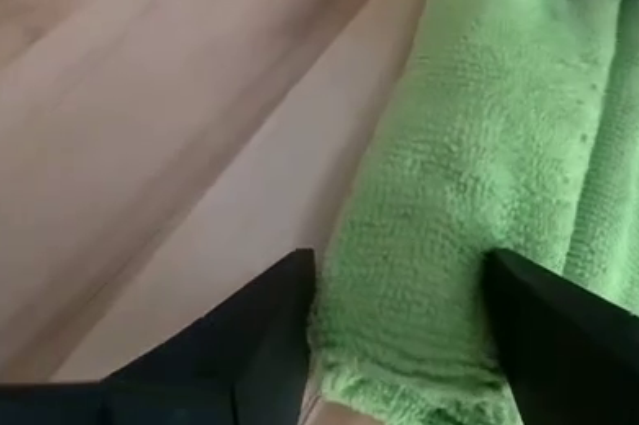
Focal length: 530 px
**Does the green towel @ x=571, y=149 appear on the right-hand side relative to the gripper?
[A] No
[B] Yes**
B

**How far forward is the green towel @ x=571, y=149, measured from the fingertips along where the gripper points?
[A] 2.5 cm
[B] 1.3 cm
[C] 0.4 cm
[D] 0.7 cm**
A

